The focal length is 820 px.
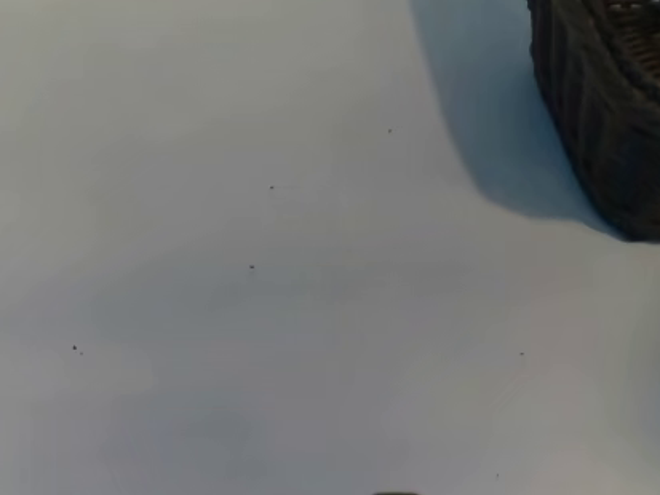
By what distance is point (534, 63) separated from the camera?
41.2 cm

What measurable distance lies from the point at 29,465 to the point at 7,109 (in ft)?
0.578

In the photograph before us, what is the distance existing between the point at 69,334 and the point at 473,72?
0.779ft

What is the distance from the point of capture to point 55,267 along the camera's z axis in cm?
33.6

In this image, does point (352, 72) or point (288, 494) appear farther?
point (352, 72)

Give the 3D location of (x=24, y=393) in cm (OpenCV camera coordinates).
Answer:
(-11.4, 5.5, 30.3)

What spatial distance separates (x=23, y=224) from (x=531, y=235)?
0.721ft

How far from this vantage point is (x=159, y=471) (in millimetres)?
292

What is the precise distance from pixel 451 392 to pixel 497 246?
0.246ft

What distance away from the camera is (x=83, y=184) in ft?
1.185

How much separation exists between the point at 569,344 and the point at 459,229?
6.8 centimetres

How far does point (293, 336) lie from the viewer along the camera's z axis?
1.077ft

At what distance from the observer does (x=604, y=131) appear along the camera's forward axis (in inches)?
13.01

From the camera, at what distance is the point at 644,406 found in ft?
1.069

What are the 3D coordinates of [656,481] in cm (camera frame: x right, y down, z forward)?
(11.9, 8.6, 30.9)

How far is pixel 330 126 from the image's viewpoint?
395 millimetres

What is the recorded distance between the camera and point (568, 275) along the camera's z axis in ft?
1.174

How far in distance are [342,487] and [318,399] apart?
0.035 m

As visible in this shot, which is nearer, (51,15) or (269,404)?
(269,404)

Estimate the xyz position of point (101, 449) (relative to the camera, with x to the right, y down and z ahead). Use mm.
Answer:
(-83, 73, 294)
